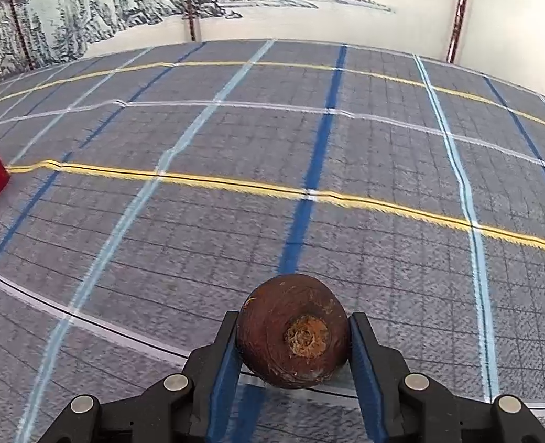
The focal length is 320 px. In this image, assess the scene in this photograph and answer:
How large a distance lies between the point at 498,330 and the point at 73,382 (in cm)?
20.8

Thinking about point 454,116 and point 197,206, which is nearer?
point 197,206

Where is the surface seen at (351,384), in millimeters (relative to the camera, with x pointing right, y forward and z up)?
(32, 116, -66)

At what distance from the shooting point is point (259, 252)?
0.16 m

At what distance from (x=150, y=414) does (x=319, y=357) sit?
0.06 meters

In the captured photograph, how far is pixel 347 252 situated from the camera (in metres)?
0.16

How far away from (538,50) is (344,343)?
626 millimetres

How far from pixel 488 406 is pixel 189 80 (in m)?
0.37

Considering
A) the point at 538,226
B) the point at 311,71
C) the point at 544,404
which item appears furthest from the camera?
the point at 311,71

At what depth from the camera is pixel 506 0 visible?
1.097 ft

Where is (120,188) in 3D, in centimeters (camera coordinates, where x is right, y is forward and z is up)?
(-10.7, 20.7, 2.4)

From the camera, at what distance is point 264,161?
0.22 metres

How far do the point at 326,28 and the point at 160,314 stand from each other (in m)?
0.54

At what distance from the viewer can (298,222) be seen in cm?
17.7

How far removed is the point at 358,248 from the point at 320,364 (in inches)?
3.15

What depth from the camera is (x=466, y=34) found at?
411 mm

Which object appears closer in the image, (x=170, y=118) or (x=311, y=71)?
(x=170, y=118)

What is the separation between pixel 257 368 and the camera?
98 mm

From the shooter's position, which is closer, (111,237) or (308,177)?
(111,237)

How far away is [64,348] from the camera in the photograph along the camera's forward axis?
0.13 m

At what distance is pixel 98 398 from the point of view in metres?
0.11

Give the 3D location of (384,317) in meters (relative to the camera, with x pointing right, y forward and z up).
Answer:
(0.051, 0.136, -0.043)

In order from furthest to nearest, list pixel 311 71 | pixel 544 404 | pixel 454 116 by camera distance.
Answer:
1. pixel 311 71
2. pixel 454 116
3. pixel 544 404
